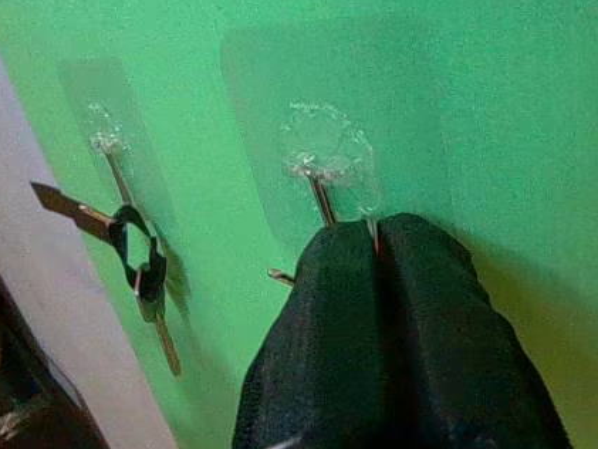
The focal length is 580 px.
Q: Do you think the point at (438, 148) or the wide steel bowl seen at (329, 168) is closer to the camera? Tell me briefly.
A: I'd need a view that shows the wide steel bowl, and this one doesn't.
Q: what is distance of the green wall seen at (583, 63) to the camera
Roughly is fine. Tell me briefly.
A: 6 cm.
